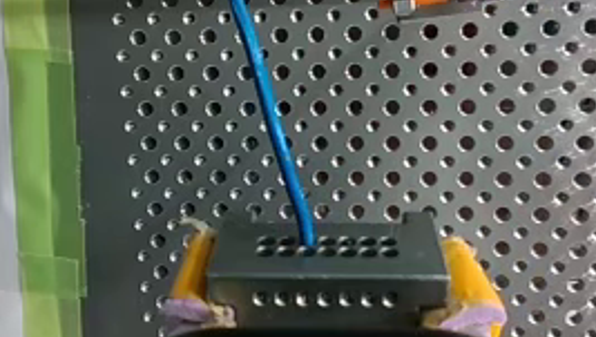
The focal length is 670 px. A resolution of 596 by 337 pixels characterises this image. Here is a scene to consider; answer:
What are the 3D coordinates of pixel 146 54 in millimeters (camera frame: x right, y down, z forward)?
(-85, -64, 377)

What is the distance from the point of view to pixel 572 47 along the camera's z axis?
34.1cm

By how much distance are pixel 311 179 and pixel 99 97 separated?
130 mm

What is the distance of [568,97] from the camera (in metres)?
0.34

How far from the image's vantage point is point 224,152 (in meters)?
0.38

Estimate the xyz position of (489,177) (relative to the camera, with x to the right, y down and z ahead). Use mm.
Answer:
(104, 5, 362)

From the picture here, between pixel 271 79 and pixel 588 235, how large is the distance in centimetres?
19.2

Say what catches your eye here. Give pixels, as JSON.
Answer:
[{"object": "thin blue cable", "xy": [257, 63]}]

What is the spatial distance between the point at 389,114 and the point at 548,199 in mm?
97

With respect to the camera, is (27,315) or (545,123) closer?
(545,123)

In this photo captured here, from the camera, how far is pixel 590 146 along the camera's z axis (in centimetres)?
35.1

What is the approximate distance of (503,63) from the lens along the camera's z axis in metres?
0.35

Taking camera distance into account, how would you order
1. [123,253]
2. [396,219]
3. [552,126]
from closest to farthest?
1. [552,126]
2. [396,219]
3. [123,253]

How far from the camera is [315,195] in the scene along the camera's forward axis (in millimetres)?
382

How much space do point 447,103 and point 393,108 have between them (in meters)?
0.03

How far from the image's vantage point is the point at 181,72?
0.38 metres

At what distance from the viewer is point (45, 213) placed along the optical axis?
41.3 cm
